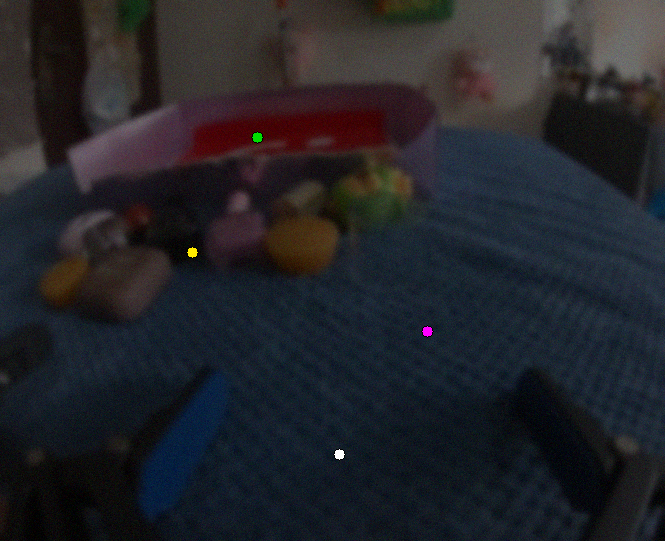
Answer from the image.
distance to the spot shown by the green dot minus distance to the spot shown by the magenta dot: 0.28 m
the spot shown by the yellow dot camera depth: 0.19 m
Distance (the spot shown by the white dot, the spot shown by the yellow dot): 0.14 m
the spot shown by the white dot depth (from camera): 0.10 m
